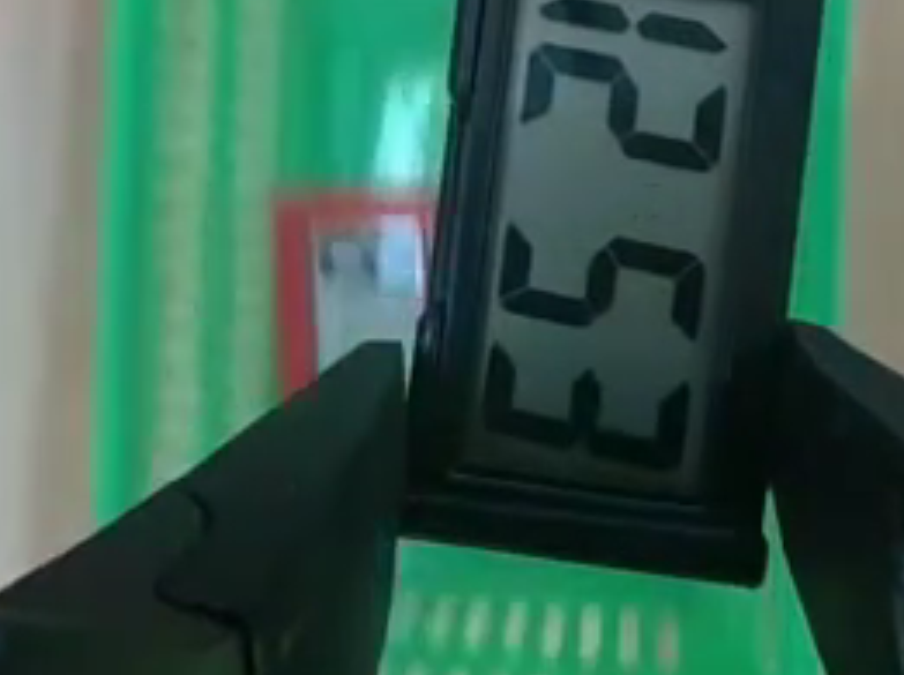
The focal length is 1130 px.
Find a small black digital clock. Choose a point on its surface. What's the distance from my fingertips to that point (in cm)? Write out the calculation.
Where the fingertips would meet: pixel (596, 379), depth: about 11.0 cm
Small black digital clock: pixel (628, 275), depth: about 10.7 cm
Ahead = object depth - fingertip depth = 10.7 - 11.0 = -0.3 cm
Right of the fingertips: about 0.3 cm
Down from the fingertips: about -1.0 cm
Total distance = sqrt(ahead^2 + right^2 + down^2) = sqrt((-0.3)^2 + 0.3^2 + (-1.0)^2) = 1.1 cm
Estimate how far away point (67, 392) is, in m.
0.239
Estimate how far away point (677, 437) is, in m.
0.105
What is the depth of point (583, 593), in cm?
21.8
